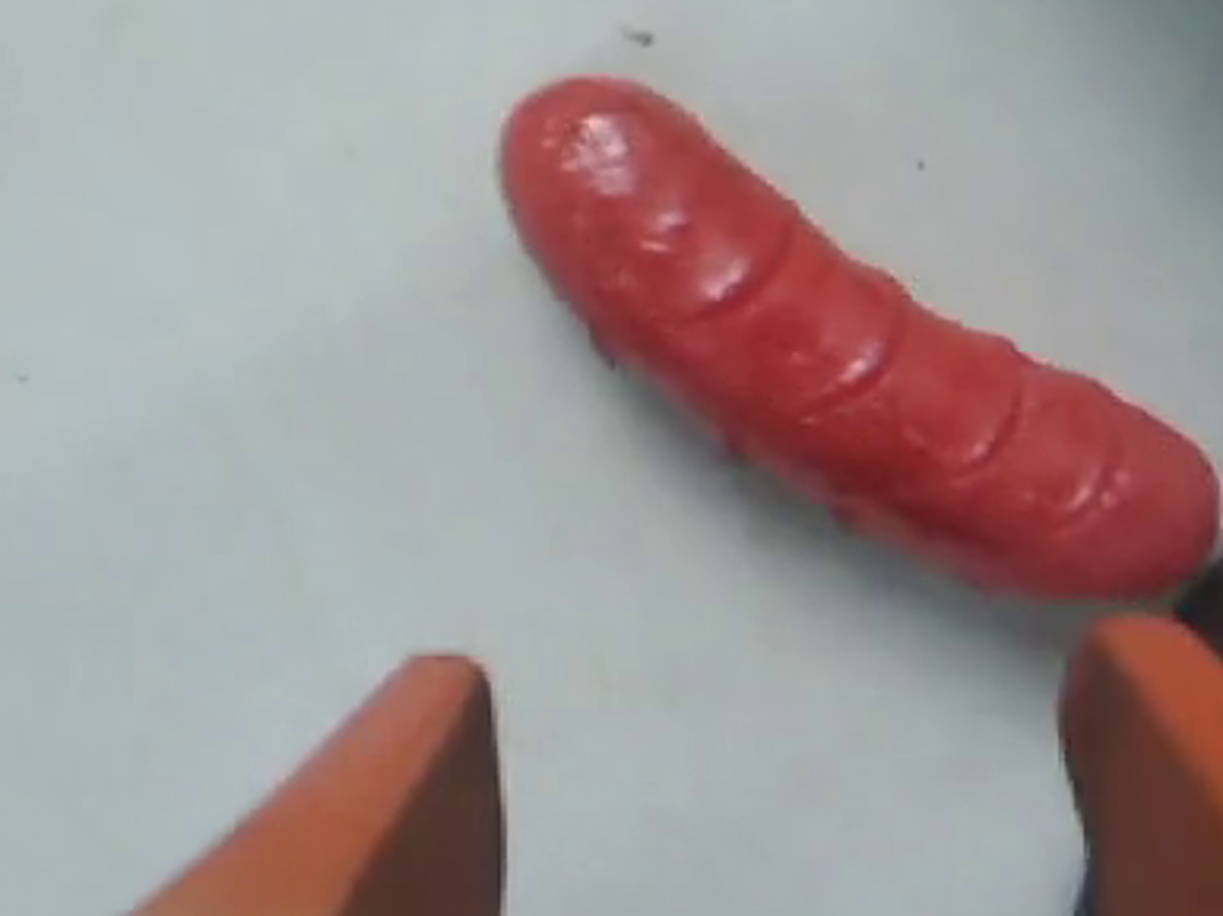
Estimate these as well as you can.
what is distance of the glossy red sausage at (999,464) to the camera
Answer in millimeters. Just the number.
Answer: 178
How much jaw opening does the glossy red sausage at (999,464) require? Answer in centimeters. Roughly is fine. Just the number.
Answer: 3
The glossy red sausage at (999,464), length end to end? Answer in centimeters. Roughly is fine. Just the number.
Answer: 10
